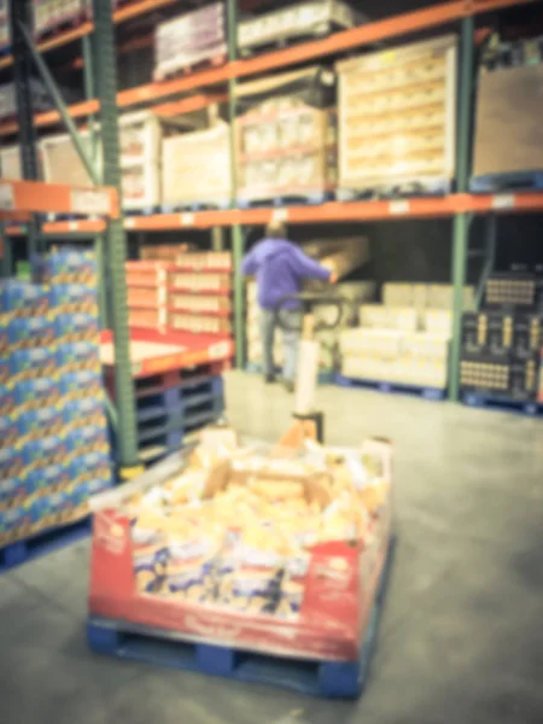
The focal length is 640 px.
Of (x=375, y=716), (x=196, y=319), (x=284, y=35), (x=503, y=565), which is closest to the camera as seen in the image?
(x=375, y=716)

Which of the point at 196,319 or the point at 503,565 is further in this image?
the point at 196,319

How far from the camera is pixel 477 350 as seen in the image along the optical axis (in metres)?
6.06

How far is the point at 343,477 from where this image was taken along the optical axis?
289cm

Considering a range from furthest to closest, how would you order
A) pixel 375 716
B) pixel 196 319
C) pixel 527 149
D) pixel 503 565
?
pixel 196 319 > pixel 527 149 > pixel 503 565 > pixel 375 716

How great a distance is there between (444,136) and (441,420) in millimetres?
2600

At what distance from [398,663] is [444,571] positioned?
780 millimetres

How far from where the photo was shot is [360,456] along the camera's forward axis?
3.23 metres

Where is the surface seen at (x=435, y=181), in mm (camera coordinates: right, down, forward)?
(1522, -1680, 5922)

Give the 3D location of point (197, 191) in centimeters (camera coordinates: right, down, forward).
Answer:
(-93, -214, 798)

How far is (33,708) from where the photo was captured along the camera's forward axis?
7.07ft

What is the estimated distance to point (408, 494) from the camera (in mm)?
3996

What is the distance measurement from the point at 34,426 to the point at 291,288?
4.09 m

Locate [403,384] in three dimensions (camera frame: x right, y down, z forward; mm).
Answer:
(1369, 231, 6590)

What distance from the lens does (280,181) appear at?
7.09 m

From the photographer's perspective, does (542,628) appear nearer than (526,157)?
Yes

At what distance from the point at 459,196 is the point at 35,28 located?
288 inches

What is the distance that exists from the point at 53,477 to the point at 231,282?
17.5 ft

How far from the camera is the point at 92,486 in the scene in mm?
3449

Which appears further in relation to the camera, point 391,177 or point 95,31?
point 391,177

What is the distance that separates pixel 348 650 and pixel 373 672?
0.28 m

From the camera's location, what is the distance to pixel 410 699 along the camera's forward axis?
2.18 metres

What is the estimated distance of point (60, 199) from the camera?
10.8 feet
